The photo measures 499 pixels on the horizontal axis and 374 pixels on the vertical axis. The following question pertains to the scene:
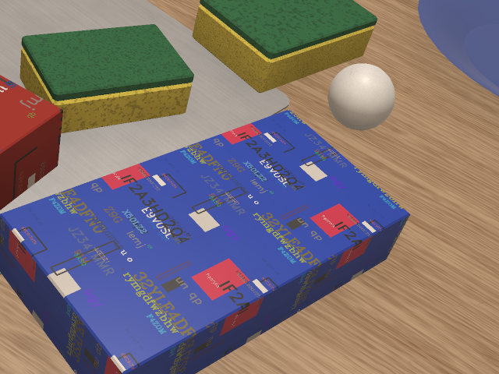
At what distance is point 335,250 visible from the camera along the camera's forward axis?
14.15 inches

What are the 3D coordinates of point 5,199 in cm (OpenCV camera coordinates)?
(-11.9, 0.6, 37.5)

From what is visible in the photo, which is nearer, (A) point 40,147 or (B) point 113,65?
(A) point 40,147

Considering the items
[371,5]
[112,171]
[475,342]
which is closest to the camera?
[475,342]

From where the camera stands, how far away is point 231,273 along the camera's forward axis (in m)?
0.334

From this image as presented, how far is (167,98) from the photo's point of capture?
449 mm

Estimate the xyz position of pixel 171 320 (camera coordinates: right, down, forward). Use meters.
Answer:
(-0.031, 0.054, 0.307)

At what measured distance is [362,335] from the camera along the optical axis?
37.6 cm

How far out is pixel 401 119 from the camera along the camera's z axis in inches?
20.63

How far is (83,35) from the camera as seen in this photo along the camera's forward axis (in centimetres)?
45.0

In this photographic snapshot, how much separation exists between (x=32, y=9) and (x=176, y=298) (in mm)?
279

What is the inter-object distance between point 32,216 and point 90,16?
0.759 feet

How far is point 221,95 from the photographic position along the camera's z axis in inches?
19.36

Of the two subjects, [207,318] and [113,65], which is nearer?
[207,318]

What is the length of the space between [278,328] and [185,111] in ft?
0.522

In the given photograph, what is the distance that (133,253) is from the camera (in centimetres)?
32.8

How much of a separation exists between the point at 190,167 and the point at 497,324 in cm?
18.2

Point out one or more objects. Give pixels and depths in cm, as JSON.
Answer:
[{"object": "ball", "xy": [361, 97], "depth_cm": 47.2}]
